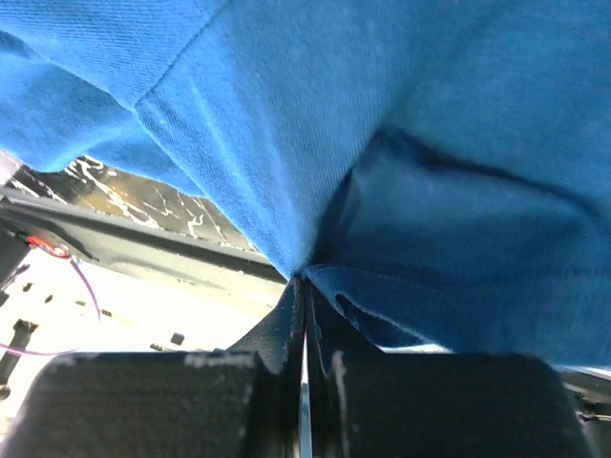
| Euclidean distance the surface at <77, 441> to the surface at <216, 66> | 9.9 centimetres. |
| the surface at <77, 441> depth (from camera) | 2.9 centimetres. |
| closest to lens, the surface at <589, 109> or the surface at <591, 296> | The surface at <589, 109>. |
| depth reading for the surface at <115, 25> | 9.9 centimetres. |
| viewer distance to the surface at <216, 66> | 10.5 centimetres. |
| camera-to-surface at <240, 133> distance | 11.9 centimetres. |
| camera range to the surface at <138, 51> | 10.5 centimetres. |
